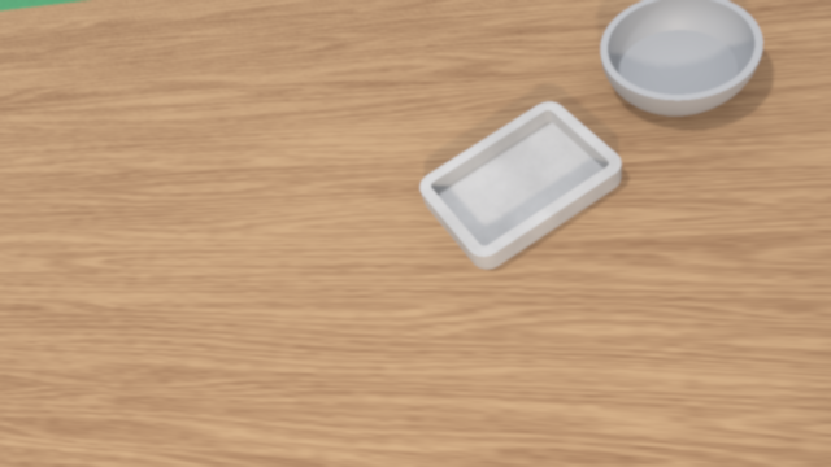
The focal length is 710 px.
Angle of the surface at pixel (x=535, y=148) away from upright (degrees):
90°
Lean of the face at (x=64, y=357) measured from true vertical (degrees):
90°
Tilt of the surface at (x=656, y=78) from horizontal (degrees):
0°
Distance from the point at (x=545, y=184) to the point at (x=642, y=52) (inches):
5 inches
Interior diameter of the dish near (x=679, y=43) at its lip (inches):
4 inches
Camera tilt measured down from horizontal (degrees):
54°
